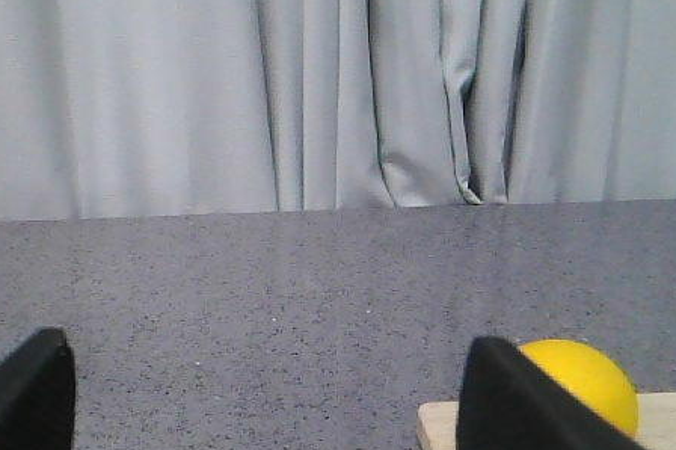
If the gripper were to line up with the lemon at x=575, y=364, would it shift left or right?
Right.
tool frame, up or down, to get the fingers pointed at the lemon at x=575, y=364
Down.
